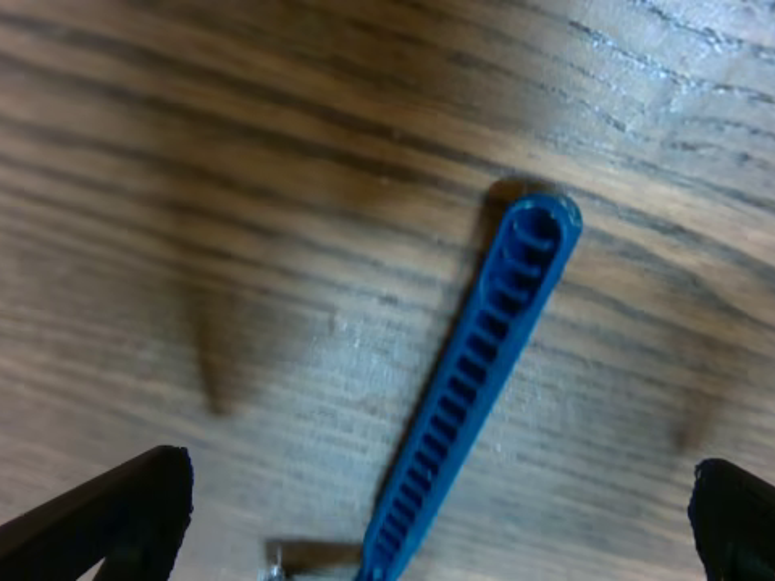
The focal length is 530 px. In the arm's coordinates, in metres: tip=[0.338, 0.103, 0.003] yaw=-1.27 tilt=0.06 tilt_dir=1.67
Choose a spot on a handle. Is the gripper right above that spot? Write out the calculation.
Handle: at (478, 372)
Spot straight below the gripper: (436, 459)
Gap right in the image ≈ 0.007 m
Gap up in the image ≈ 0.019 m
Image right, in the arm's axes = (cos(yaw), sin(yaw)) = (cos(-1.27), sin(-1.27)) = (0.296, -0.955)
Image up, in the arm's axes = (-sin(yaw), cos(yaw)) = (0.955, 0.296)
Move = gap right × image right + gap up × image up = 0.007 × (0.296, -0.955) + 0.019 × (0.955, 0.296) = (0.020, -0.001) m
Target = tip + move = (0.338, 0.103) + (0.020, -0.001) = (0.358, 0.102) m
Distance to move = √(0.020² + (-0.001)²) = 0.02002 m
Lined up (within 0.02 m)? 0.02002 ≥ 0.02, so no
